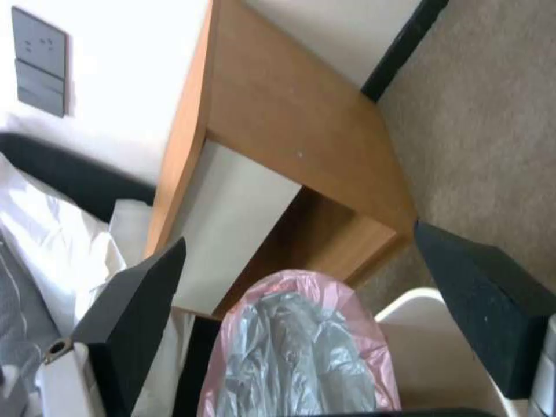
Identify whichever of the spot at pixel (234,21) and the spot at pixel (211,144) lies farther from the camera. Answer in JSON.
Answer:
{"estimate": "spot at pixel (234,21)"}
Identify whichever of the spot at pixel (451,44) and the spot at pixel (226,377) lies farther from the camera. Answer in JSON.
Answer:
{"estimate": "spot at pixel (451,44)"}
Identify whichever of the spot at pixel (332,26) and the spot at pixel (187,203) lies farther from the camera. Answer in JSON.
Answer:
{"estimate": "spot at pixel (332,26)"}
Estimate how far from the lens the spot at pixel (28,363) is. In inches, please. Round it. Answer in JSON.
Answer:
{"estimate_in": 23}
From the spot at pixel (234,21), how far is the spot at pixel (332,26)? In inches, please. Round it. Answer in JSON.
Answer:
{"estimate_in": 9}
